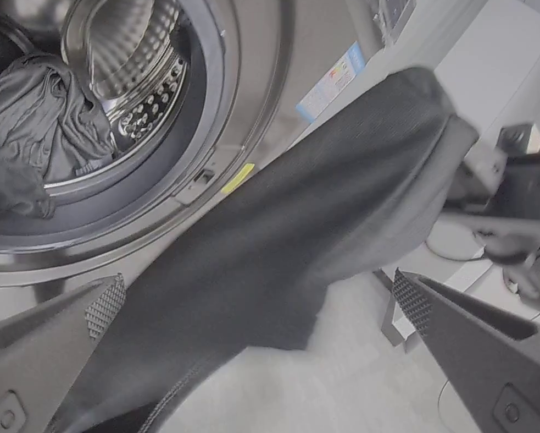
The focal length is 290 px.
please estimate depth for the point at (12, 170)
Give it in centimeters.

24.6 cm

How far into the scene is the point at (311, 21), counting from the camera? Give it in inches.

8.7 in

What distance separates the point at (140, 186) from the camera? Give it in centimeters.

30.4 cm

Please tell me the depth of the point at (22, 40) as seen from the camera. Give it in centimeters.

26.6 cm

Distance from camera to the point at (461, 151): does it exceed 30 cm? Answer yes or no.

no

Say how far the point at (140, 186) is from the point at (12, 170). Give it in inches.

6.0 in

